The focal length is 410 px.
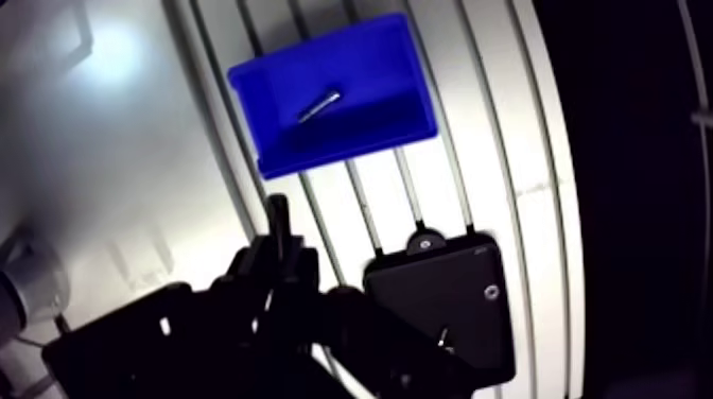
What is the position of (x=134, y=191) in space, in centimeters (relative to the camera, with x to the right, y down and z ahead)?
(-25.7, -2.2, 43.1)

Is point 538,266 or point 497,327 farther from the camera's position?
point 497,327

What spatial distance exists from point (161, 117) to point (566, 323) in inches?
21.01

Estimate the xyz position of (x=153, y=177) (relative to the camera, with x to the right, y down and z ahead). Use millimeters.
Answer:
(-226, -37, 423)

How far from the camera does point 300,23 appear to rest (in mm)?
368

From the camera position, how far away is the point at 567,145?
0.373m

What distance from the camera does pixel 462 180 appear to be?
40.4 cm

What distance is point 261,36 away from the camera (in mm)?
372

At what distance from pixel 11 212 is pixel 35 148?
13.8cm

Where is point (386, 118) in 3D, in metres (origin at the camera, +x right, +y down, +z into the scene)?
(0.032, -0.086, 0.374)

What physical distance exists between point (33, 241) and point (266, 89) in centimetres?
42.9

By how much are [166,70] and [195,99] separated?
48 millimetres

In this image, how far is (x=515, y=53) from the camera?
350mm

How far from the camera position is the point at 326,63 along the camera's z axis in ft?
1.214

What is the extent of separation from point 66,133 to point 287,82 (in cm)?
30.2

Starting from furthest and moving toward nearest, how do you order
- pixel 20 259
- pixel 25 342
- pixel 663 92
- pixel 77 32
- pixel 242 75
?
pixel 663 92 → pixel 25 342 → pixel 20 259 → pixel 77 32 → pixel 242 75

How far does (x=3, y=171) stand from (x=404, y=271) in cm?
59.7

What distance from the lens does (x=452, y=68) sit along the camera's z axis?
36.3 cm

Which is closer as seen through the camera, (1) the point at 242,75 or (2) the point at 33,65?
(1) the point at 242,75

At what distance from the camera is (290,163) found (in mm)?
347

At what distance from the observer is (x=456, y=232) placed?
41.7cm

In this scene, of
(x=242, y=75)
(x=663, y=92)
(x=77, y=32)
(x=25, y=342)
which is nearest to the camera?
(x=242, y=75)

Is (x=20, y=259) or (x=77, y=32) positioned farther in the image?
(x=20, y=259)
